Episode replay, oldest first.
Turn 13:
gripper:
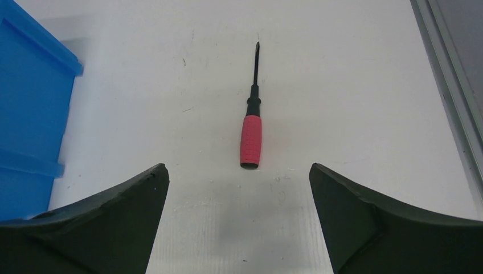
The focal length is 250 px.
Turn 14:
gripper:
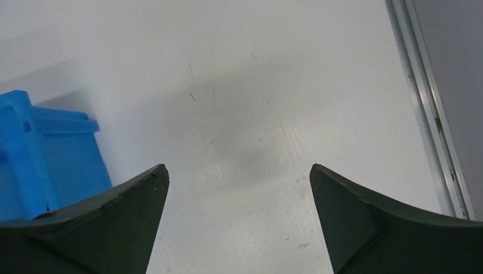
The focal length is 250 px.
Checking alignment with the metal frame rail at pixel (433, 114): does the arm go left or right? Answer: To line up with the metal frame rail at pixel (433, 114), the gripper must shift right.
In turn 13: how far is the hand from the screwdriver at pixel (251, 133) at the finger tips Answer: The gap between the jaw tips and the screwdriver at pixel (251, 133) is about 4.3 in.
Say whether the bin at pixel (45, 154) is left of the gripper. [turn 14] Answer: Yes.
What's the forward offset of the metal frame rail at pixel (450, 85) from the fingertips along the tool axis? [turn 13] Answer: Ignoring sideways offset, the metal frame rail at pixel (450, 85) is ahead of the fingertips along the gripper's pointing direction by 5.7 in.
